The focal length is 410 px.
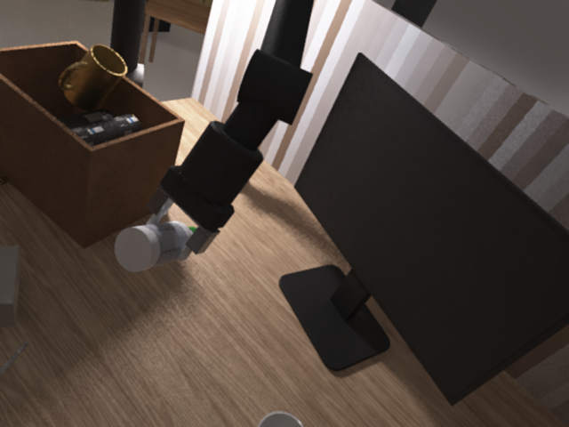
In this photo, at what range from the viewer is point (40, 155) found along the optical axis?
2.262 ft

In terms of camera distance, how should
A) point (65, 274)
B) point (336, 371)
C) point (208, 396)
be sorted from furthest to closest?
point (336, 371), point (65, 274), point (208, 396)

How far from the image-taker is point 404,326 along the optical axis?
68.7 cm

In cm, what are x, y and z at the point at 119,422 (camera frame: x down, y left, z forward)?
(28.6, 22.6, 56.6)

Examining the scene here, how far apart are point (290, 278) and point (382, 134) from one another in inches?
13.81

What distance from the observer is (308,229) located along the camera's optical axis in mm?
1011

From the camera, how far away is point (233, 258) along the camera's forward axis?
0.855 meters

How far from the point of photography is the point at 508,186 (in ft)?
1.729

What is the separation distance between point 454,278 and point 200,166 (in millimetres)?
400

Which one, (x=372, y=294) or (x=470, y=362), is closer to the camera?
(x=470, y=362)

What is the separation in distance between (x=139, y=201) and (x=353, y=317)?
0.482 metres

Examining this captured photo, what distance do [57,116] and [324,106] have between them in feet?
1.953

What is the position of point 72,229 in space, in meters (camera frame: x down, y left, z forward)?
(0.029, 0.379, 0.737)

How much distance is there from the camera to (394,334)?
2.826 feet

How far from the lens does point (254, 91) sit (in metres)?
0.432

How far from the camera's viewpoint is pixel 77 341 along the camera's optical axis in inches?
24.58

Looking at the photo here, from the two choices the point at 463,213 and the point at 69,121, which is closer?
the point at 463,213
